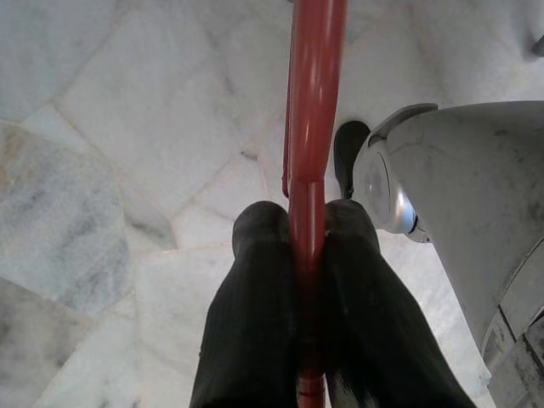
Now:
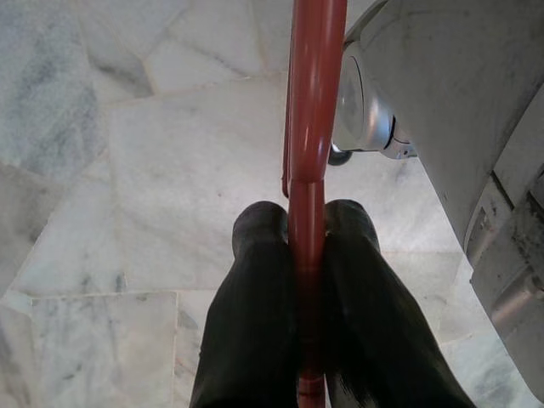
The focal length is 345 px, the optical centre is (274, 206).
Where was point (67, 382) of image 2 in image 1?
out of view
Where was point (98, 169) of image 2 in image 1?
[124, 307]
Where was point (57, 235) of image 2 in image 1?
[82, 362]
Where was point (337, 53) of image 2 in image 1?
on the gripper
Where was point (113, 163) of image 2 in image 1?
[138, 303]
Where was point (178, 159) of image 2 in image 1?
[197, 302]
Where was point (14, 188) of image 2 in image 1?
[49, 318]
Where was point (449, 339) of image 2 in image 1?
out of view
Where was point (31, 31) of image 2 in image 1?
[80, 194]
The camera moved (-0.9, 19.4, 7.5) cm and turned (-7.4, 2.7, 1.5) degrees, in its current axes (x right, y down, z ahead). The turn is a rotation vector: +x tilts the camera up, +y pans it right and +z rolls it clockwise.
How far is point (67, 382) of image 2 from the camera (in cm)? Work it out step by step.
Match in image 1: out of view, so can't triangulate
Depth: about 81.2 cm
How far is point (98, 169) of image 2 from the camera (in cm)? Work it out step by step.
Match in image 1: (124, 307)
Lens distortion: small
Without the rotation = (124, 307) rotated by (7.4, -2.7, -1.5) degrees = (111, 266)
Disparity in y = 266 - 169 = 97 px
Pixels from centre = 266 - 206 = 60 px
Depth = (focal length * move down - pixels from centre * move ahead) / disparity = (345 * 19.4 - 60 * 7.5) / 97 = (6693 - 450) / 97 = 6243 / 97 = 64.4 cm
